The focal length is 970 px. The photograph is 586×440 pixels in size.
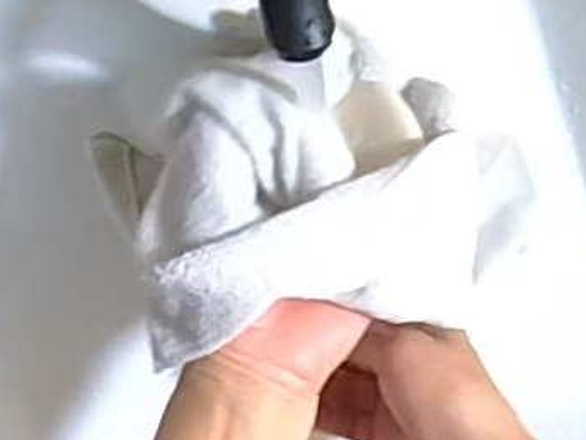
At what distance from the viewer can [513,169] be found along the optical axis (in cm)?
60.2

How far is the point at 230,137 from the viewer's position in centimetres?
42.1

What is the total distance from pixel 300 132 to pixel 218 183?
4.1cm

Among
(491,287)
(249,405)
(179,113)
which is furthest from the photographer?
(491,287)

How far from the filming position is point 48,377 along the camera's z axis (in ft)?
1.914

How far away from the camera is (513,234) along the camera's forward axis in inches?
23.48

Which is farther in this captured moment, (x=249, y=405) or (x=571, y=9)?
(x=571, y=9)

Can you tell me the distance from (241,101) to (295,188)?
44 mm

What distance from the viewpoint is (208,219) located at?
40.7cm

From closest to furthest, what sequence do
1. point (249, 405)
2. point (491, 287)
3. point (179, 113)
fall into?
point (249, 405), point (179, 113), point (491, 287)

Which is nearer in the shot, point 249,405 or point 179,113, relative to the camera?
point 249,405

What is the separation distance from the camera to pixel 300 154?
1.371ft

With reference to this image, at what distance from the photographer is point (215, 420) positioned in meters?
0.389

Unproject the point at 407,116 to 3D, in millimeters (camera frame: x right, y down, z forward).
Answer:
(52, -47, 439)

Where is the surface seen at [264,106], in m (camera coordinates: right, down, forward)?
(-0.012, -0.049, 0.419)

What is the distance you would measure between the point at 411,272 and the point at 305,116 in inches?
3.25

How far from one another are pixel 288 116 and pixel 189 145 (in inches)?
1.77

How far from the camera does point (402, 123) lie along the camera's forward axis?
43.9 cm

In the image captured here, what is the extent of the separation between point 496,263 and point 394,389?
170 millimetres

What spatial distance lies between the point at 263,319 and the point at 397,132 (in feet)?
0.347

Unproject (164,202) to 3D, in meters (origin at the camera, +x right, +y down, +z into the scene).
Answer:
(-0.057, -0.008, 0.430)

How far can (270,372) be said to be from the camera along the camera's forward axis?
1.316 feet
